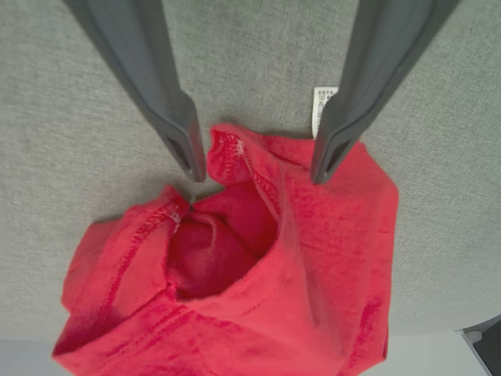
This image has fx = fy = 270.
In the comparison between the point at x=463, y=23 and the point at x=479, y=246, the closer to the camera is the point at x=463, y=23.
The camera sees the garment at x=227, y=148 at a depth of 146 mm.
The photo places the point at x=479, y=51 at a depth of 143 mm.
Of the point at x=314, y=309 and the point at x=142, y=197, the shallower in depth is the point at x=314, y=309.
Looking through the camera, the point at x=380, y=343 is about 148 mm away.
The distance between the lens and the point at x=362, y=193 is 136 mm.
